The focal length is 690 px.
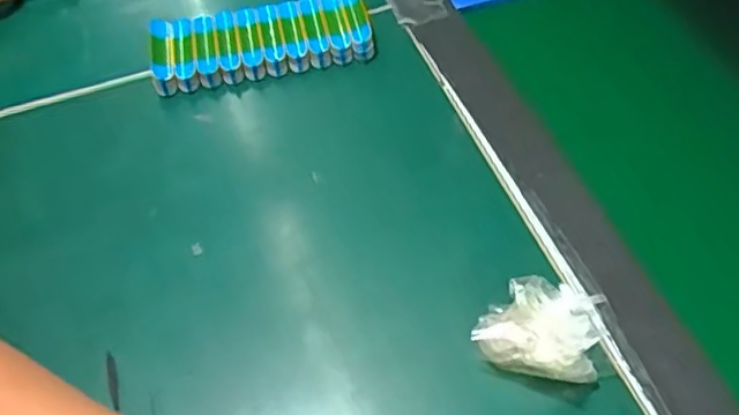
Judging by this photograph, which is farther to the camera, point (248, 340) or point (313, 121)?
point (313, 121)

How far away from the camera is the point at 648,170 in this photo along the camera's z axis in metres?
0.666

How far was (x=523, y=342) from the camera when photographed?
1.076ft

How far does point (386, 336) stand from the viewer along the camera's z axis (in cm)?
36.1

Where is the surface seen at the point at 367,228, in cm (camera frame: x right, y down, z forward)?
(-0.1, 1.2, 40.3)

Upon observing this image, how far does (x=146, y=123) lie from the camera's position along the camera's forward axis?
47.4 cm

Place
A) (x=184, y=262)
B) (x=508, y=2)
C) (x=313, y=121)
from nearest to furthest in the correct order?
(x=184, y=262) → (x=313, y=121) → (x=508, y=2)

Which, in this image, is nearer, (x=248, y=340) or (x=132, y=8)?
(x=248, y=340)

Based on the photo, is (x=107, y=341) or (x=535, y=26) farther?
(x=535, y=26)

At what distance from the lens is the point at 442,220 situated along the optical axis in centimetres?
40.0

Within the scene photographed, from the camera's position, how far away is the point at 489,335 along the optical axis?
336 mm

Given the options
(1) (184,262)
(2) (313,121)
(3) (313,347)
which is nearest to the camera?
(3) (313,347)

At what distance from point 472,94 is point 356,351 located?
0.662 ft

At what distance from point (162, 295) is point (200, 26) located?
218mm

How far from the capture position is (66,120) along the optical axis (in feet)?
1.591

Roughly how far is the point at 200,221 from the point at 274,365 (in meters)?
0.110

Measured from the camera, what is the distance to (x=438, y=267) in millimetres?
382

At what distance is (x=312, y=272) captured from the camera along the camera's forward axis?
38.9 cm

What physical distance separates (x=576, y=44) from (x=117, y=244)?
0.401 meters

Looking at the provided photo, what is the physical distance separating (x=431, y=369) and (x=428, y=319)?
2.7 centimetres

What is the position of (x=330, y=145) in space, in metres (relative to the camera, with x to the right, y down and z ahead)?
(-0.025, -0.040, 0.447)

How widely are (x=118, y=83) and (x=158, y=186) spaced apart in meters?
0.104

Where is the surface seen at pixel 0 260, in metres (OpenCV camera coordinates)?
(-0.218, 0.032, 0.413)
